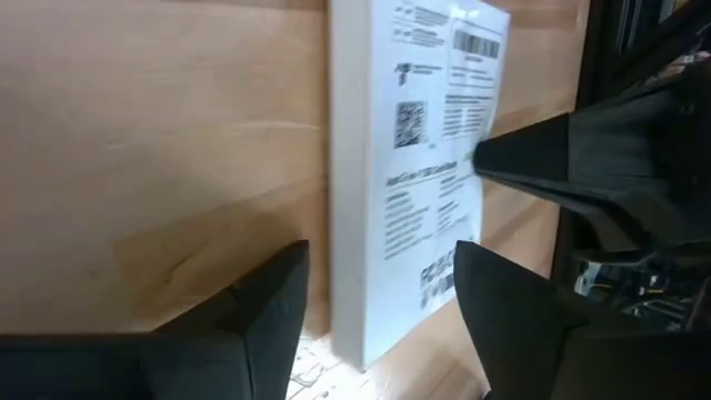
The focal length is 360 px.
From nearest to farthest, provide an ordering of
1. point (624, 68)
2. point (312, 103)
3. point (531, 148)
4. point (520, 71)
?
point (312, 103) → point (531, 148) → point (520, 71) → point (624, 68)

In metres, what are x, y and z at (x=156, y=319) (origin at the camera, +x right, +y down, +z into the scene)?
(-0.043, 0.026, 0.078)

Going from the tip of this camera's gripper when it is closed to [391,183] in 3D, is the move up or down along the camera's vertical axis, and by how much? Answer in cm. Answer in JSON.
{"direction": "up", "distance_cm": 2.3}

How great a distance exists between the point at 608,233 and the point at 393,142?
0.395ft

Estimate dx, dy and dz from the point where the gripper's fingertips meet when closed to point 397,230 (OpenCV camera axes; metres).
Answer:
(0.004, -0.008, 0.011)

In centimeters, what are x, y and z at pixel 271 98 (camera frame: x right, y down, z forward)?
(-2.0, -2.4, 8.7)

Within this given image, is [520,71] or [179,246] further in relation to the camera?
[520,71]

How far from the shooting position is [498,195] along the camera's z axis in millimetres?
205

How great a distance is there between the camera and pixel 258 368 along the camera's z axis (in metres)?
0.06

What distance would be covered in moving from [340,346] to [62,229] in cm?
8.3

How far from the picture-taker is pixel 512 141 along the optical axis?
0.17m

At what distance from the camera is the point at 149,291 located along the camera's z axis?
7.6 cm

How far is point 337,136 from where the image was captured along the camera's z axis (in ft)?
0.33

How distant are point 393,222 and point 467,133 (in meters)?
0.06

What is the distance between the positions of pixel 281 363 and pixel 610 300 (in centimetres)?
38.4

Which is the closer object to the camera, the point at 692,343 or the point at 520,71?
the point at 692,343

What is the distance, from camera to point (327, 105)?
0.10 m

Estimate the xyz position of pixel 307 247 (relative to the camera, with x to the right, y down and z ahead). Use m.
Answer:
(-0.013, 0.013, 0.101)

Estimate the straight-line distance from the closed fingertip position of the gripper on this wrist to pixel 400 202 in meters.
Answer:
0.02

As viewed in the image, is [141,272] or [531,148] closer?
[141,272]

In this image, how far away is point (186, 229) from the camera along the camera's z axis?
3.09 inches

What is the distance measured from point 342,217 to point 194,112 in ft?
0.16

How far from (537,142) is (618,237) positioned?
0.06m

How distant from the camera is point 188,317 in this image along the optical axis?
2.45 inches

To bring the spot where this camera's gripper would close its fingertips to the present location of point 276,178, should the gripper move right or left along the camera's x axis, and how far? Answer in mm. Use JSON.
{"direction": "left", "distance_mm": 30}

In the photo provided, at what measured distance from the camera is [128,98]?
66mm

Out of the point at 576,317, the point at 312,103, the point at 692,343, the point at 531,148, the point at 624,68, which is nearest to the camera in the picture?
the point at 692,343
